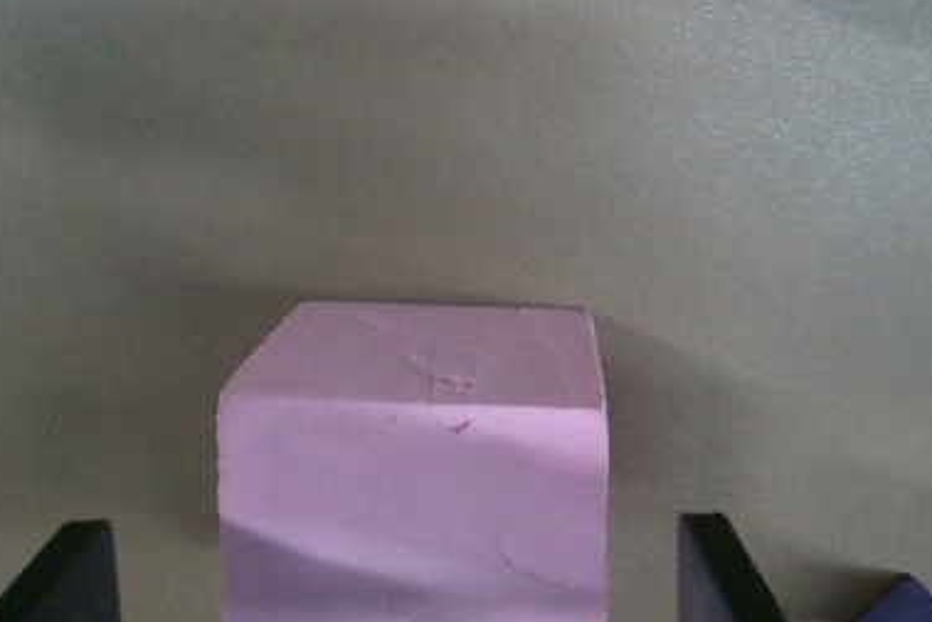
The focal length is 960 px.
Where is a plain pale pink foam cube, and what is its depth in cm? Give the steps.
Position in the image: (415, 450)
Edges: (224, 522), (606, 527)
Size in the image = sqrt((606 - 224)^2 + (527 - 522)^2) = 382 px
Actual size ≈ 6.1 cm
Distance = focal length * actual size / size in the image = 960 * 6.1 / 382 = 15.3 cm
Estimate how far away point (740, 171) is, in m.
0.201
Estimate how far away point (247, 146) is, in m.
0.207
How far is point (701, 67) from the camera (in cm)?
19.9
